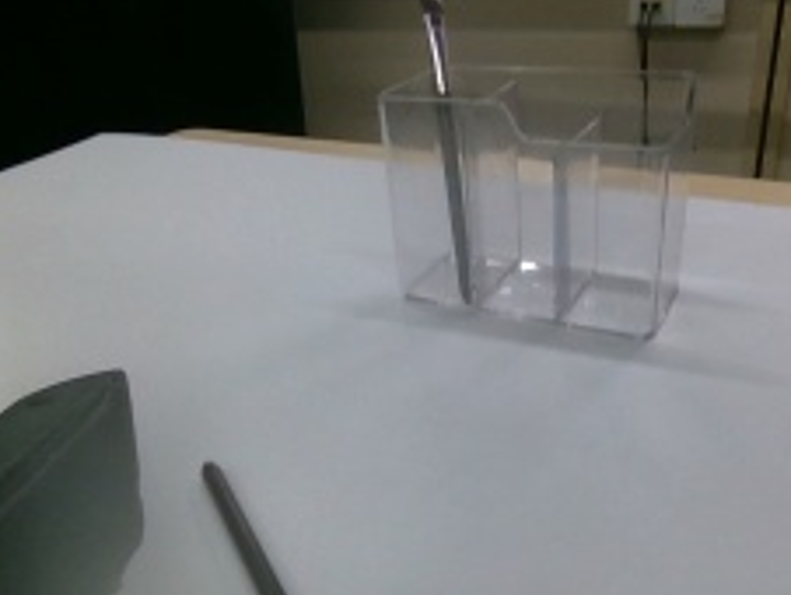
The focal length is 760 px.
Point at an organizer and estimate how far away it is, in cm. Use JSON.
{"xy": [533, 159], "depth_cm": 31.2}
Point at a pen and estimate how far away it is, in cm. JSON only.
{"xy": [246, 540], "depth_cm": 24.1}
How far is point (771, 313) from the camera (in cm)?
34.0
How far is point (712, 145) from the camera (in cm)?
148.7
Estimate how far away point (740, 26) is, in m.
1.357
